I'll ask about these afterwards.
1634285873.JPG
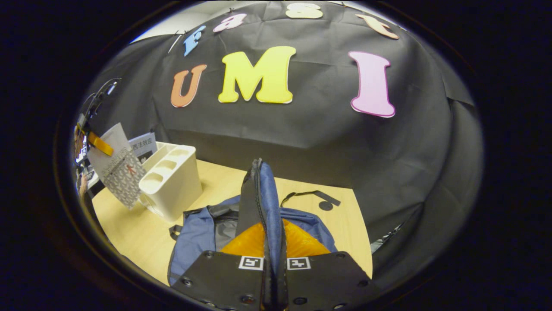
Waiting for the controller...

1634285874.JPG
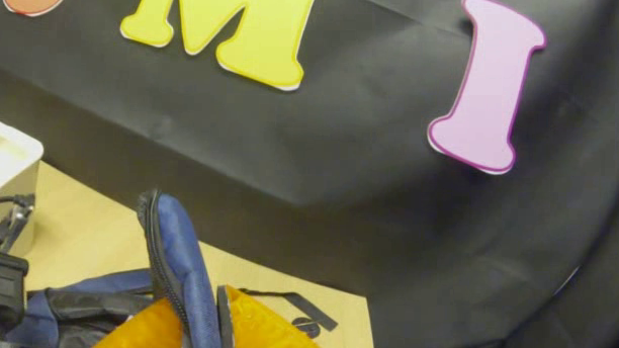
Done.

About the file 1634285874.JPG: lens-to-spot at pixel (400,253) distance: 0.582 m
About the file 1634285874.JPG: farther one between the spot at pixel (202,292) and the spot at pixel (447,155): The spot at pixel (447,155)
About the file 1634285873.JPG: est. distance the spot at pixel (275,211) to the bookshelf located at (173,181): 0.332 m
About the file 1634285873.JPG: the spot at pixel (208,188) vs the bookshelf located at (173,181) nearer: The bookshelf located at (173,181)
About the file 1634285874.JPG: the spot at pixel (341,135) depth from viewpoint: 0.521 m
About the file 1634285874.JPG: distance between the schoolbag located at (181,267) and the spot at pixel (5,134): 0.421 m
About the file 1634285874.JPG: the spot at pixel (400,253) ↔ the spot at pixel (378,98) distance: 0.307 m
